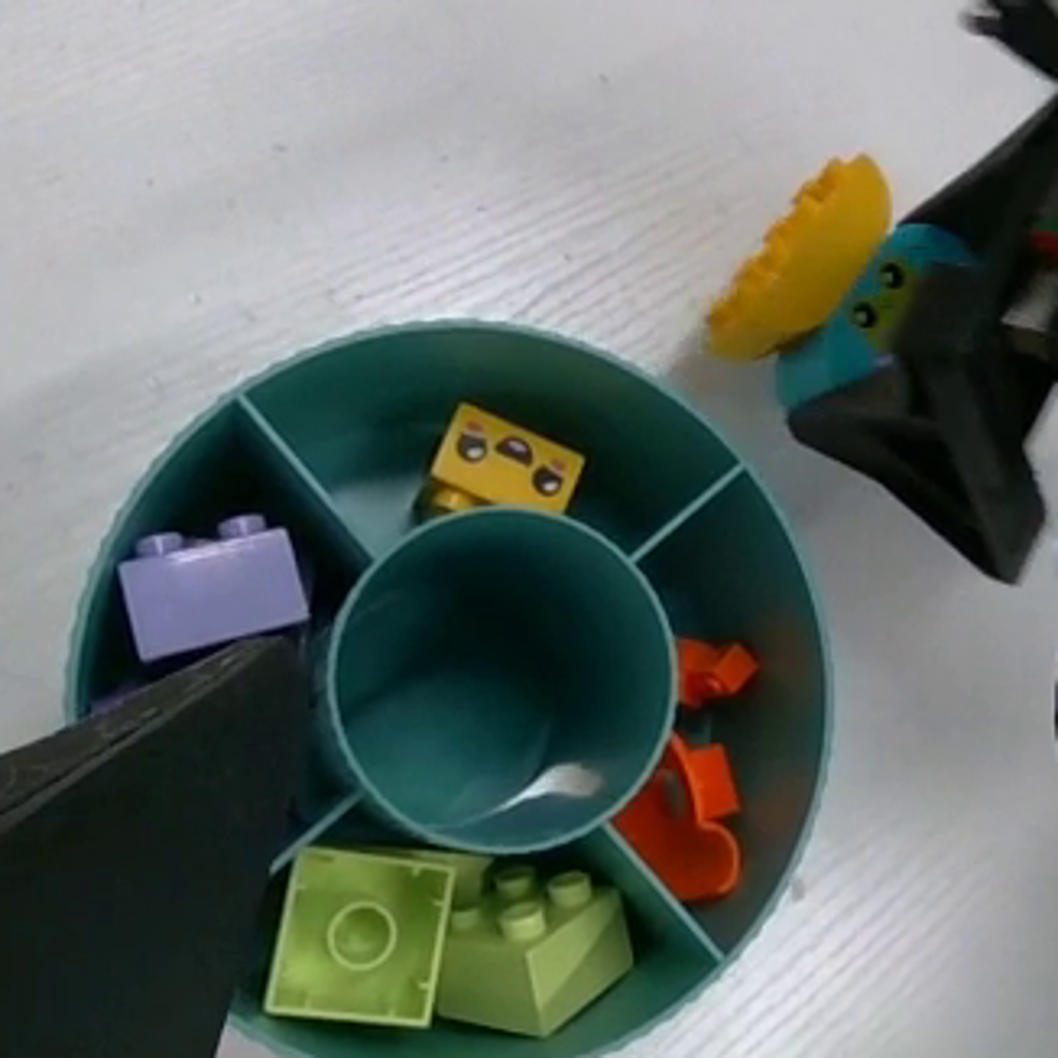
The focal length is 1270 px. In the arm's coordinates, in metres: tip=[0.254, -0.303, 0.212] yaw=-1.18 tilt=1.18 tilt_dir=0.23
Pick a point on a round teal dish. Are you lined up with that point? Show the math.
Round teal dish: pixel (598, 576)
Going straight down, the gripper lands at: (447, 770)
Offset right in the picture: about 0.014 m
Offset up in the picture: about 0.032 m
Picture right, in the arm's axes = (cos(yaw), sin(yaw)) = (cos(-1.18), sin(-1.18)) = (0.381, -0.925)
Picture up, in the arm's axes = (-sin(yaw), cos(yaw)) = (0.925, 0.381)
Move = offset right * picture right + offset up * picture up = 0.014 * (0.381, -0.925) + 0.032 * (0.925, 0.381) = (0.035, -0.001) m
New position = tip + move = (0.254, -0.303) + (0.035, -0.001) = (0.289, -0.304) m
Distance to move = sqrt(0.035^2 + (-0.001)^2) = 0.035 m
Lined up (within 0.02 m)? 0.035 >= 0.02, so no
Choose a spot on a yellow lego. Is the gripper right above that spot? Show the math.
Yellow lego: pixel (491, 462)
Going straight down, the gripper lands at: (447, 770)
Offset right in the picture: about 0.001 m
Offset up in the picture: about 0.067 m
Picture right, in the arm's axes = (cos(yaw), sin(yaw)) = (cos(-1.18), sin(-1.18)) = (0.381, -0.925)
Picture up, in the arm's axes = (-sin(yaw), cos(yaw)) = (0.925, 0.381)
Move = offset right * picture right + offset up * picture up = 0.001 * (0.381, -0.925) + 0.067 * (0.925, 0.381) = (0.062, 0.025) m
New position = tip + move = (0.254, -0.303) + (0.062, 0.025) = (0.316, -0.278) m
Distance to move = sqrt(0.062^2 + 0.025^2) = 0.067 m
Lined up (within 0.02 m)? 0.067 >= 0.02, so no
